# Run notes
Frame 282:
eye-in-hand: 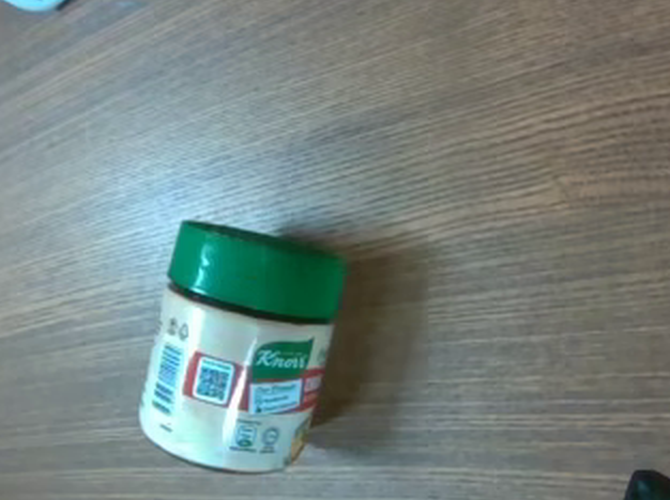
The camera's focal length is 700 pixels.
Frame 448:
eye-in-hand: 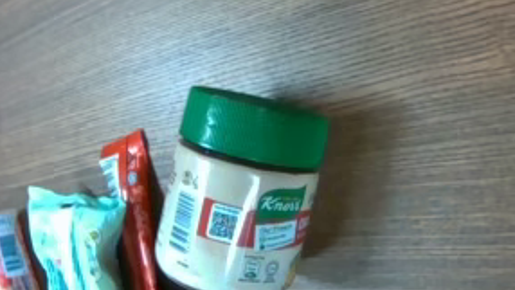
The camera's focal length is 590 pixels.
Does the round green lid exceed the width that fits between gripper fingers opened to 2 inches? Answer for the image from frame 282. No.
